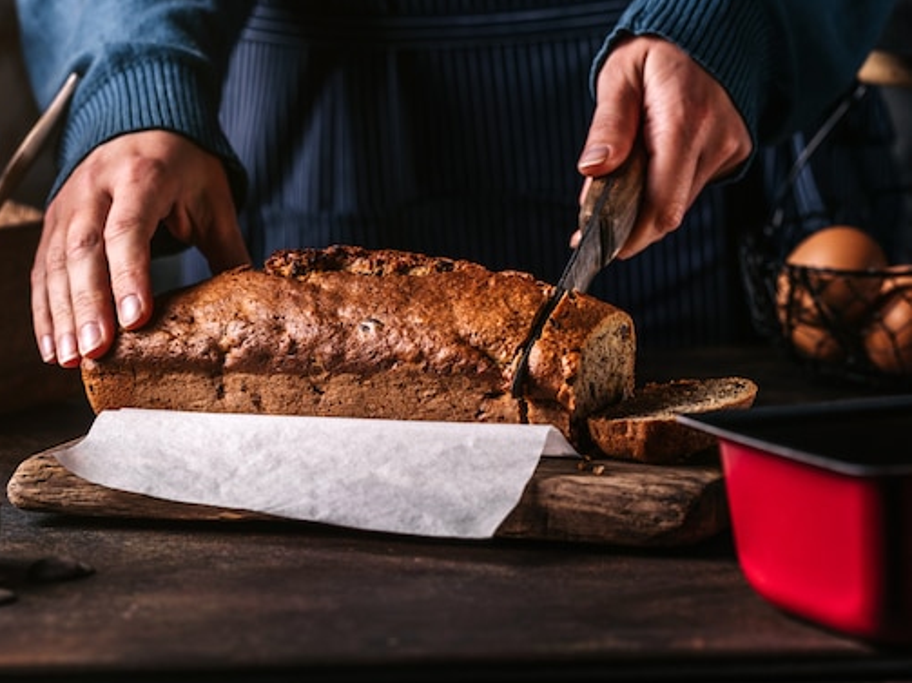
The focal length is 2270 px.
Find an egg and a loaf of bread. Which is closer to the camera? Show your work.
Egg: at (831, 278), depth ≈ 115.8 cm
Loaf of bread: at (370, 345), depth ≈ 99.3 cm
Depths: 99.3 < 115.8
Closer to the camera: loaf of bread
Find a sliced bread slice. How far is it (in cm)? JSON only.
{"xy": [660, 423], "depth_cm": 94.1}
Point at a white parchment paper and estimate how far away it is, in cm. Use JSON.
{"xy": [321, 468], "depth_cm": 93.6}
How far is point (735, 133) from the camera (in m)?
1.095
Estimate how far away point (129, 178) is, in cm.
108.4
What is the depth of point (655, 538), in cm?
90.4
